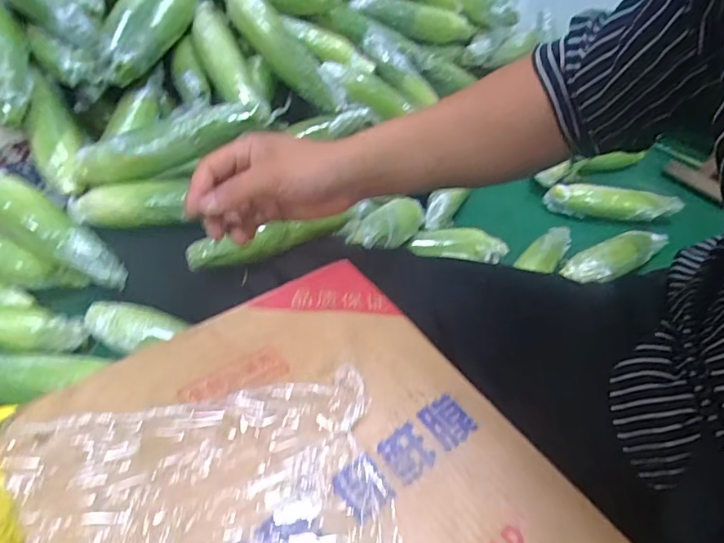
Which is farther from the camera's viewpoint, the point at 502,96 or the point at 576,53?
the point at 502,96

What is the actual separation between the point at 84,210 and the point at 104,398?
35.2 centimetres

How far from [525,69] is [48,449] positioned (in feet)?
1.504

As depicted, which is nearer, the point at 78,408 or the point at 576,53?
the point at 78,408

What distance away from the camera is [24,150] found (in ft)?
2.121

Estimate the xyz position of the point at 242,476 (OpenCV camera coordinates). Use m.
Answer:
(-0.075, 0.129, 0.313)

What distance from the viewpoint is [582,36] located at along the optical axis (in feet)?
1.279

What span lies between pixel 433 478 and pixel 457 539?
0.038 m

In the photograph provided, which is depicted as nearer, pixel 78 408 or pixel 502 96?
pixel 78 408

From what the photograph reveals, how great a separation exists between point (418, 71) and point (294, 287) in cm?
55.1

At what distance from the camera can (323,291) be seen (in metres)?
0.435

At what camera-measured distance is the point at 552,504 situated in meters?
0.325

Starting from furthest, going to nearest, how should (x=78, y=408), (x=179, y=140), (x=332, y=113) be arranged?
(x=332, y=113), (x=179, y=140), (x=78, y=408)

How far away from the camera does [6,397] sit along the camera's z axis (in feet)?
1.656

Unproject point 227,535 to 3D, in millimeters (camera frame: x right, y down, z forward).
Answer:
(-79, 154, 291)

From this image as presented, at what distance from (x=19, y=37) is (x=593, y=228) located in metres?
0.906

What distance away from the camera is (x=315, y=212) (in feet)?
1.408

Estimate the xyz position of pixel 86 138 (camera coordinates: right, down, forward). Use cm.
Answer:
(-37.7, -18.2, 67.5)

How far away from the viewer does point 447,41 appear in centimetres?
92.1

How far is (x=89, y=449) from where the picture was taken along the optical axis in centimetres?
31.5

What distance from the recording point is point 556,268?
0.756 meters

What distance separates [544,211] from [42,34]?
800 mm

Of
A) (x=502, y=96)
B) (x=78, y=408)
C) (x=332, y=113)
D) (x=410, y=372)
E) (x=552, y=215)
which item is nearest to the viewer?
(x=78, y=408)
